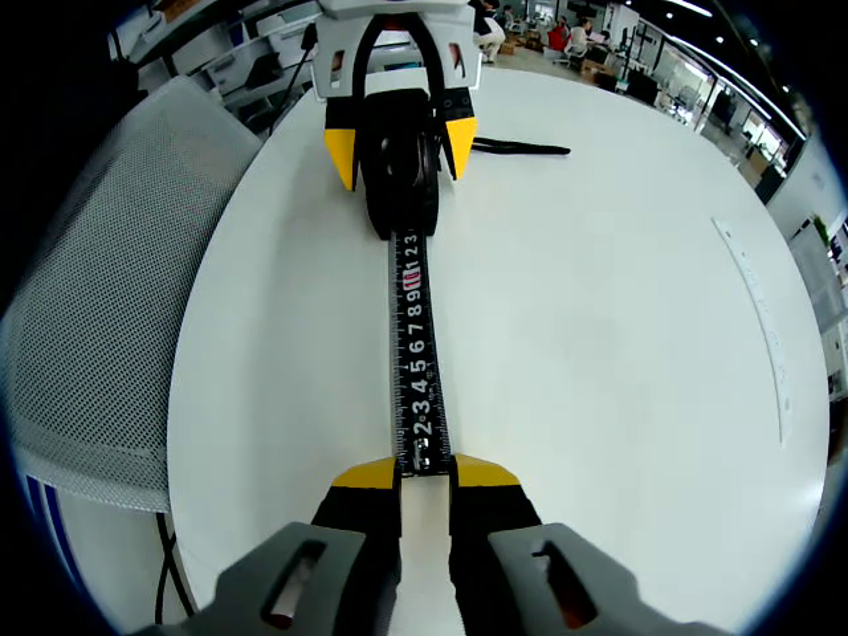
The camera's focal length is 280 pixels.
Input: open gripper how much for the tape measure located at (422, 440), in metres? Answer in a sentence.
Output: The span of the tape measure located at (422, 440) from edge to edge is 0.021 metres.
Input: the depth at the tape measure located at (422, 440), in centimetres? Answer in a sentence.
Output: The range from the camera to the tape measure located at (422, 440) is 11.8 centimetres.
